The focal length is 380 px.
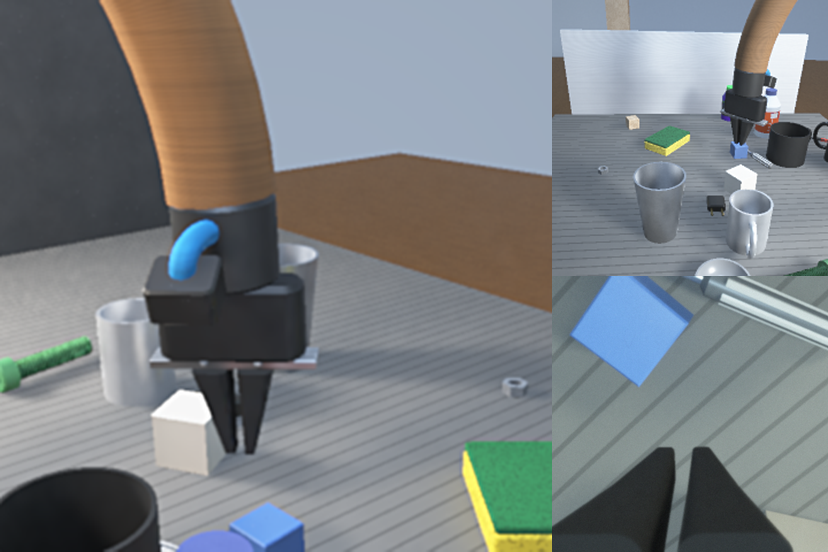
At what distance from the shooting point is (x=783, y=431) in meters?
0.189

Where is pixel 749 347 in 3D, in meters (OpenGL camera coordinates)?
(0.028, 0.031, -0.175)

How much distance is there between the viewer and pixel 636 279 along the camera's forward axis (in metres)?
0.140

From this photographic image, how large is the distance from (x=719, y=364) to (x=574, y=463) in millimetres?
93

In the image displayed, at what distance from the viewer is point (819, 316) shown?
0.514 ft

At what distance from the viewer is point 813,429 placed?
18.7cm

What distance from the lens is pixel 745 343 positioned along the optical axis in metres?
0.175

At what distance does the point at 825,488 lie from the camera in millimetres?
198

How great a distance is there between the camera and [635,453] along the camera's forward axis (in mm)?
199

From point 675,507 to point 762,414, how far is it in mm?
71

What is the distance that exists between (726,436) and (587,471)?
7.7 centimetres

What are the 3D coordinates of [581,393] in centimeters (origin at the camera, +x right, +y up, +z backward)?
(-5.3, 1.0, -19.0)

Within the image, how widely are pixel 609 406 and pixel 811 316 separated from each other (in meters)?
0.104

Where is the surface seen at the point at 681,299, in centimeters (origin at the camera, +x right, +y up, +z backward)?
(-0.4, 5.2, -17.0)

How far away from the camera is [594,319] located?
5.67 inches

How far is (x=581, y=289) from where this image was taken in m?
0.172
